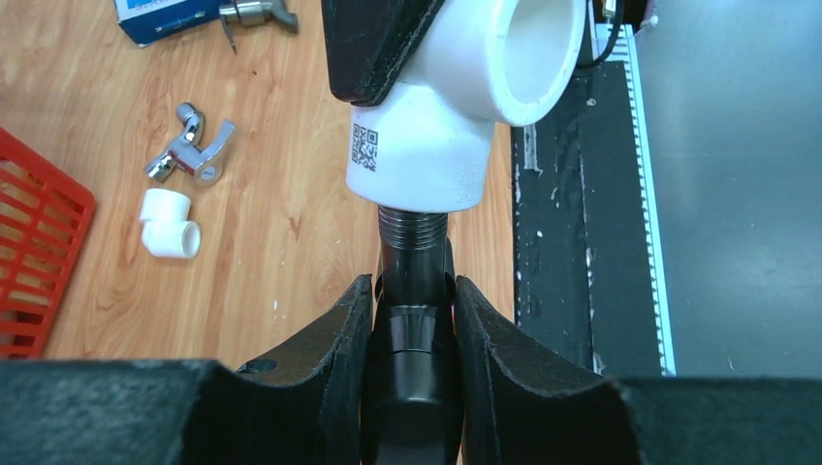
Depth reading at the grey metal valve at [198, 162]? I need it in centimeters.
roughly 38.4 cm

Can I get the width of the white elbow fitting at [170, 232]? I need it in centimeters.
roughly 4.4 cm

What distance separates the white elbow fitting at [170, 232] from the camera? I need it in centimeters.
roughly 36.0 cm

